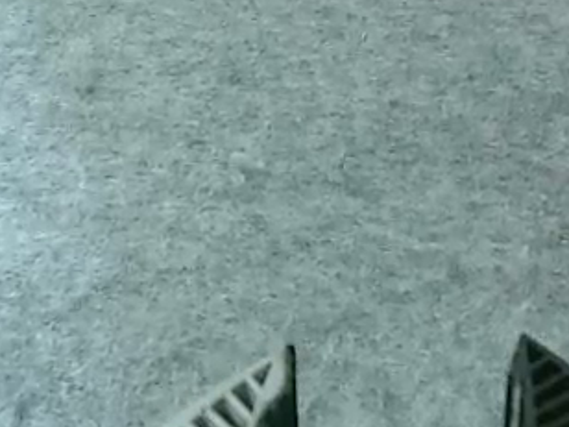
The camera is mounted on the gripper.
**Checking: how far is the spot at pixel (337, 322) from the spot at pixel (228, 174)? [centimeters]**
8.0 cm

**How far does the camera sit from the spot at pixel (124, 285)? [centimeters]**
28.8 cm

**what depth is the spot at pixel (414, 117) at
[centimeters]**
33.6 cm

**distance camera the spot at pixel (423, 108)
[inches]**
13.4 in

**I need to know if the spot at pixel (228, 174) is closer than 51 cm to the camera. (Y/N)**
Y

